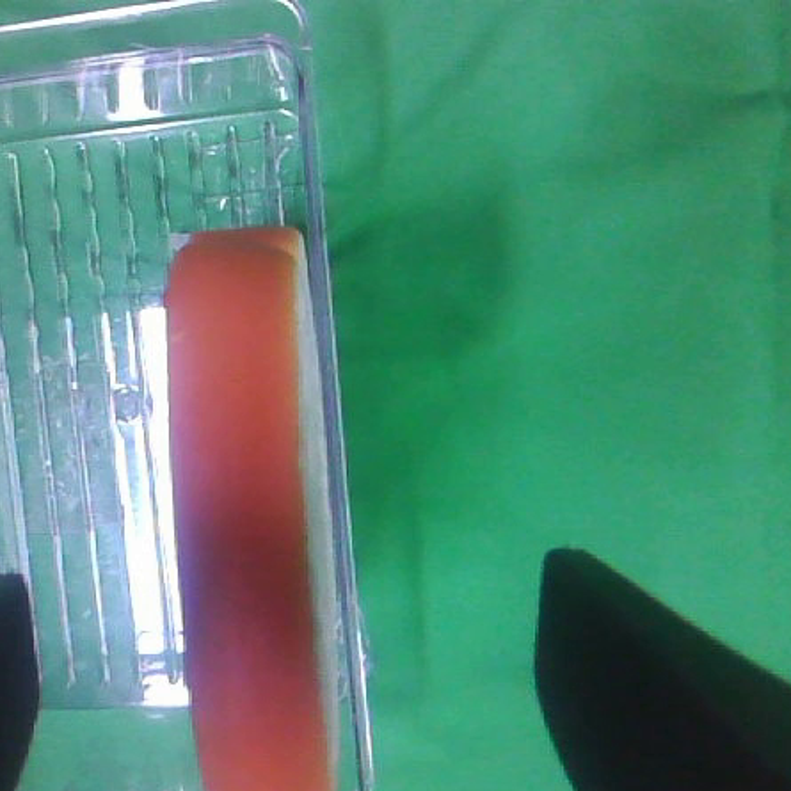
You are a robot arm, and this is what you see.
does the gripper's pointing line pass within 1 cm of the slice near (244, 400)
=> no
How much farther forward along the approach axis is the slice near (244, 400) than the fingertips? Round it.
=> 2 cm or so.
